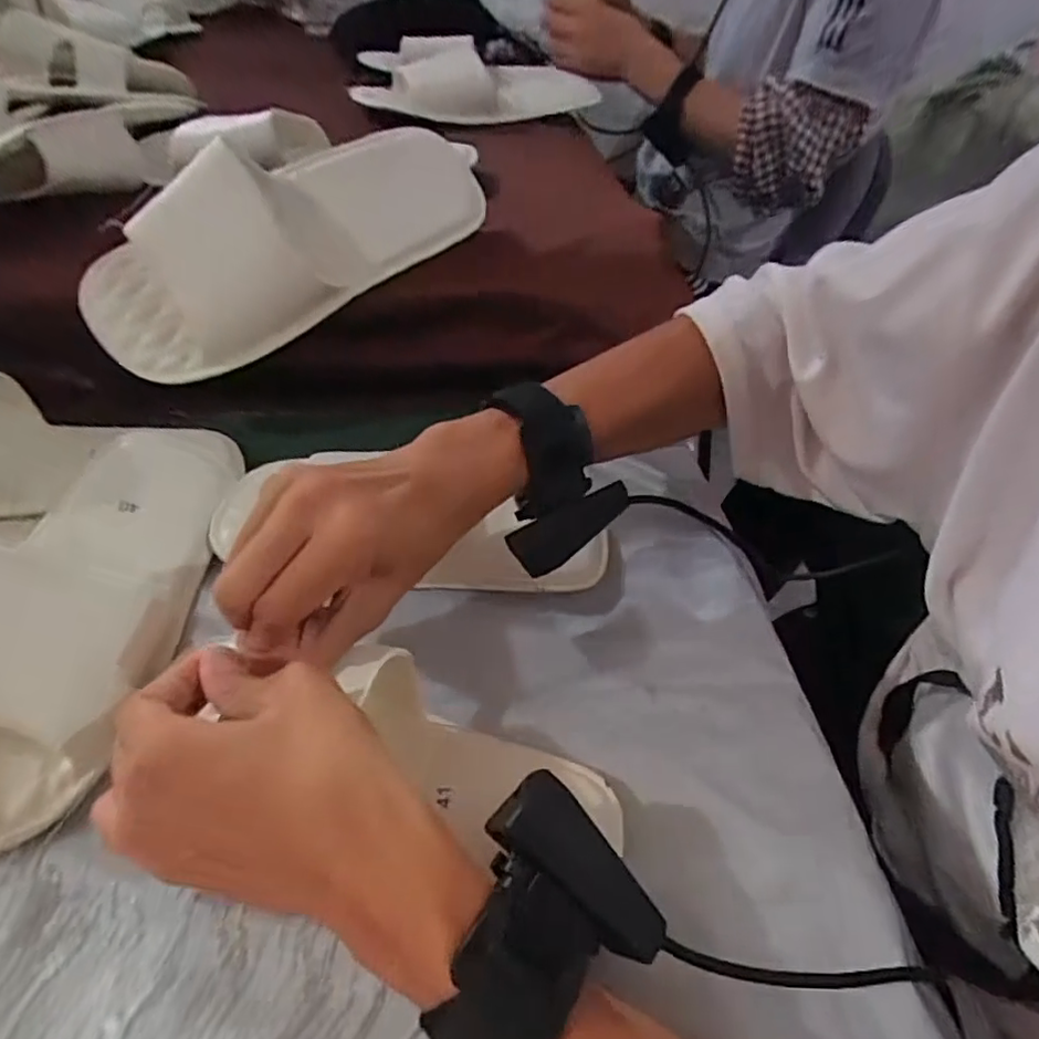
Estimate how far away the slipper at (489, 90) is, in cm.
76.5
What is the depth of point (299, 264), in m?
0.424
